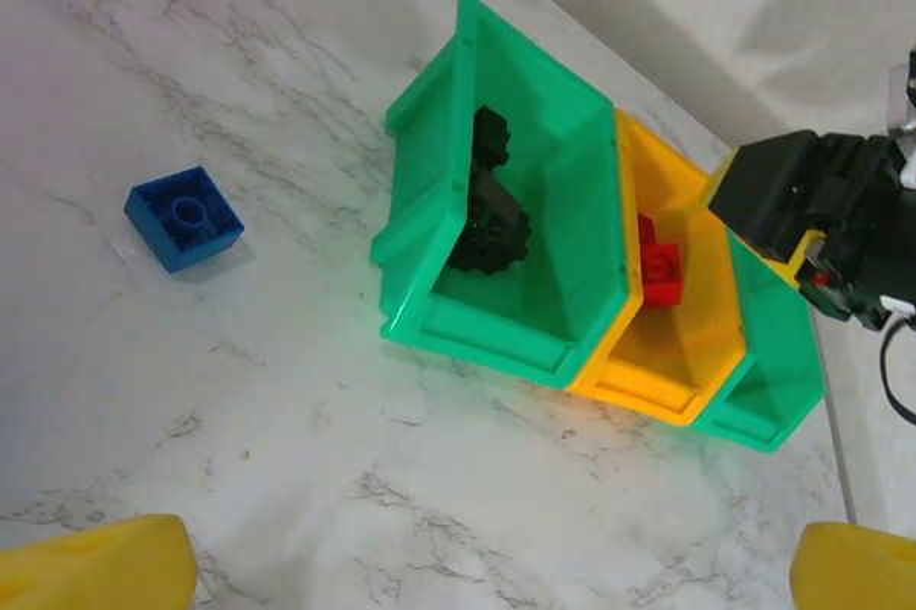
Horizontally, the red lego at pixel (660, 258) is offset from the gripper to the right.
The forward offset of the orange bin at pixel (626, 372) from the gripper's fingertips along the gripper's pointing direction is 24.7 centimetres.
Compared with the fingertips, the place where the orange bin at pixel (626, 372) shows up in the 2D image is higher.
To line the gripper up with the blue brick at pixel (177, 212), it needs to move 13.1 centimetres to the left.
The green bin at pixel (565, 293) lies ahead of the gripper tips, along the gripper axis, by 26.0 centimetres.
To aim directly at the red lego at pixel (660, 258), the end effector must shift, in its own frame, down.
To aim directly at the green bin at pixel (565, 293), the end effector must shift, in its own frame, down.
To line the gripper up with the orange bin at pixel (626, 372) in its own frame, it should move 8.0 centimetres to the right and 11.1 centimetres down.
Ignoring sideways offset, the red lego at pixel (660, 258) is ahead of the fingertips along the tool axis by 32.4 centimetres.
